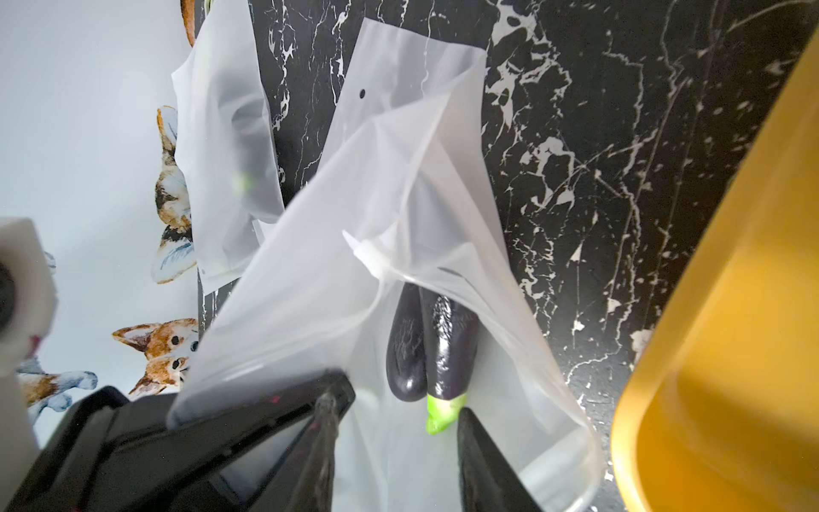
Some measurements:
[request] Is the bag located at 226,153 less than 480 millimeters from the gripper's fingertips?
[reply] Yes.
[request] How far does the hand need to go straight ahead to be even with the yellow tray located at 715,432? Answer in millimeters.
[reply] 30 millimeters.
[request] Compared with the jaws, is the yellow tray on the left or the right?
[reply] Right.
[request] My camera shows the yellow tray; should I move up or down in this frame to point straight at it?
[reply] Down.
